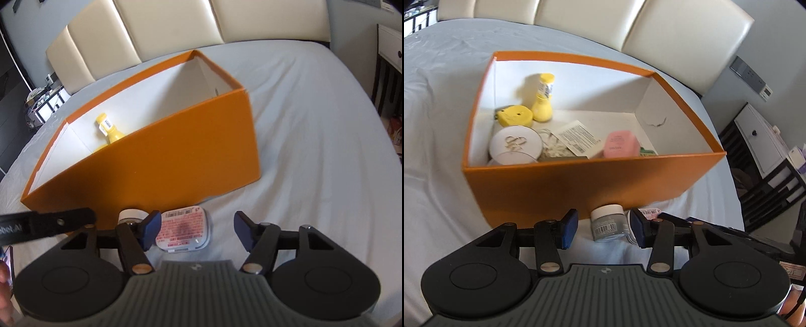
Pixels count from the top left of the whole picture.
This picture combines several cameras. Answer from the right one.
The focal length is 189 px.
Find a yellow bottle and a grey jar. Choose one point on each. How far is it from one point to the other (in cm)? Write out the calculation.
Yellow bottle: at (543, 100), depth ≈ 27.0 cm
Grey jar: at (608, 224), depth ≈ 19.5 cm
Offset in the image plane ≈ 19.4 cm
Depth offset = 27.0 - 19.5 = 7.5 cm
Straight-line distance = √(offset in the image plane² + depth offset²) = √(19.4² + 7.5²) = 20.8 cm
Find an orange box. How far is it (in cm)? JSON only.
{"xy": [580, 186], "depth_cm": 15.2}
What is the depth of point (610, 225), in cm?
19.5
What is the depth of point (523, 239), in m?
0.087
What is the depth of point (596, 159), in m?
0.129
